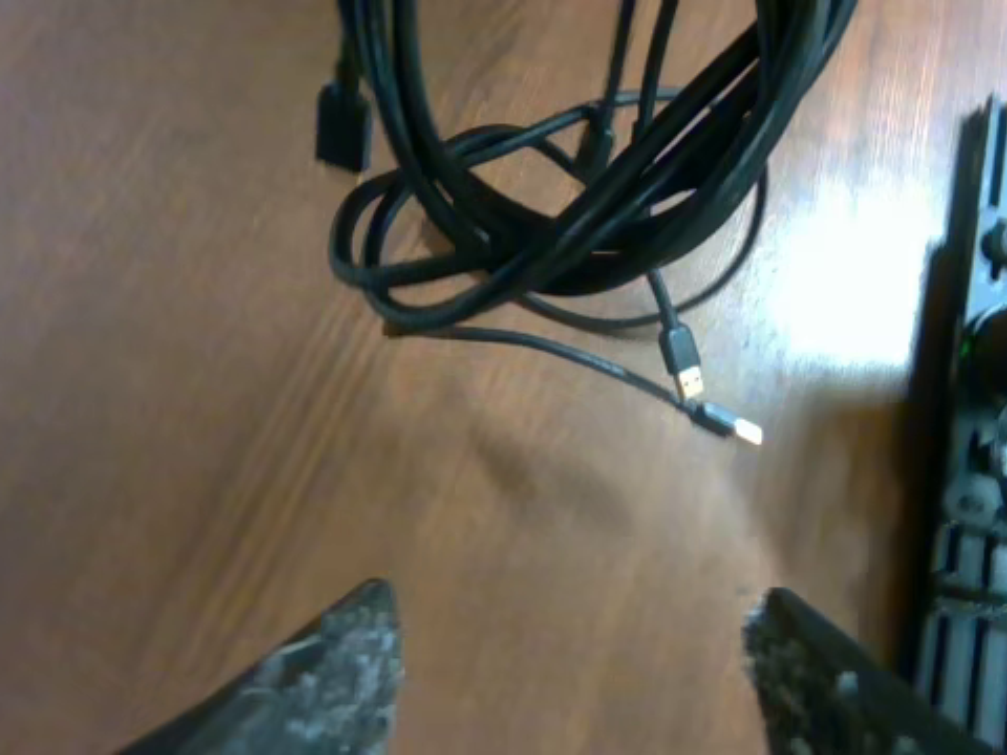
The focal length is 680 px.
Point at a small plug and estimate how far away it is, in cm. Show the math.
Position in the image: (676, 338)
Edge pixels: (673, 328), (692, 396)
Span in pixels = √((692 - 673)² + (396 - 328)²) = 71 px
Real span ≈ 4.2 cm
Distance = focal length · real span / span in pixels = 680 · 4.2 / 71 = 40.2 cm
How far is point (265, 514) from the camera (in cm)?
34.9
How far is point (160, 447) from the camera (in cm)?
35.3
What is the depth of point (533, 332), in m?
0.40
